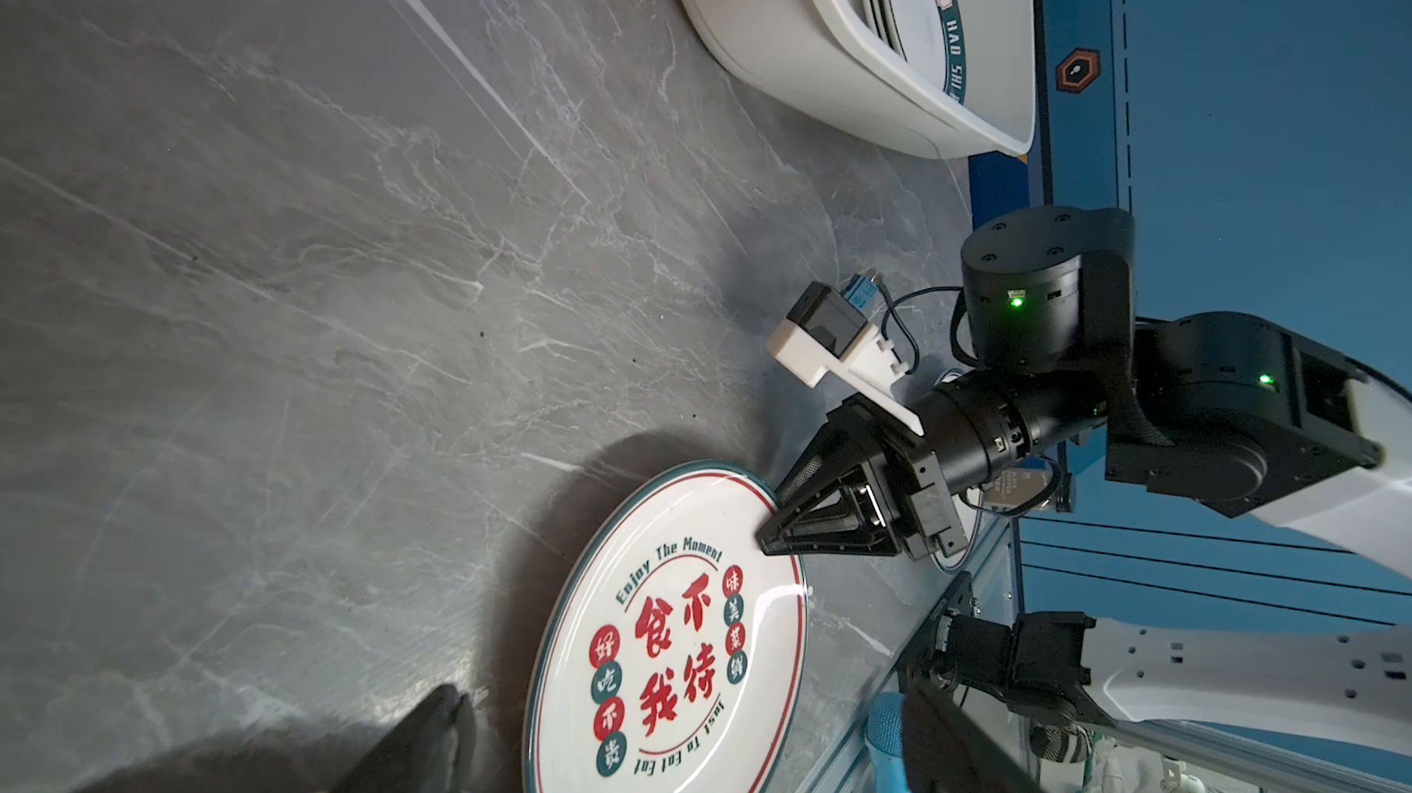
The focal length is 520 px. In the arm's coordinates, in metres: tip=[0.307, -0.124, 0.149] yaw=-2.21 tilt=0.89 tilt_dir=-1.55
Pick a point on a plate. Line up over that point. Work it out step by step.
Plate: pixel (670, 655)
Spot straight below the gripper: (413, 573)
Offset right in the image ~ 0.127 m
Offset up in the image ~ -0.063 m
Image right, in the arm's axes = (cos(yaw), sin(yaw)) = (cos(-2.21), sin(-2.21)) = (-0.597, -0.803)
Image up, in the arm's axes = (-sin(yaw), cos(yaw)) = (0.803, -0.597)
Move = offset right * image right + offset up * image up = 0.127 * (-0.597, -0.803) + (-0.063) * (0.803, -0.597) = (-0.126, -0.064) m
Goal = tip + move = (0.307, -0.124) + (-0.126, -0.064) = (0.181, -0.188) m
Distance to move = sqrt((-0.126)**2 + (-0.064)**2) = 0.141 m
Already lined up (within 0.02 m)? 0.141 >= 0.02, so no
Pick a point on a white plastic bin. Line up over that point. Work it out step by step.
White plastic bin: pixel (775, 9)
Spot straight below the gripper: (413, 573)
Offset right in the image ~ 0.137 m
Offset up in the image ~ 0.236 m
Image right, in the arm's axes = (cos(yaw), sin(yaw)) = (cos(-2.21), sin(-2.21)) = (-0.597, -0.803)
Image up, in the arm's axes = (-sin(yaw), cos(yaw)) = (0.803, -0.597)
Move = offset right * image right + offset up * image up = 0.137 * (-0.597, -0.803) + 0.236 * (0.803, -0.597) = (0.108, -0.251) m
Goal = tip + move = (0.307, -0.124) + (0.108, -0.251) = (0.415, -0.375) m
Distance to move = sqrt(0.108**2 + (-0.251)**2) = 0.273 m
Already lined up (within 0.02 m)? 0.273 >= 0.02, so no
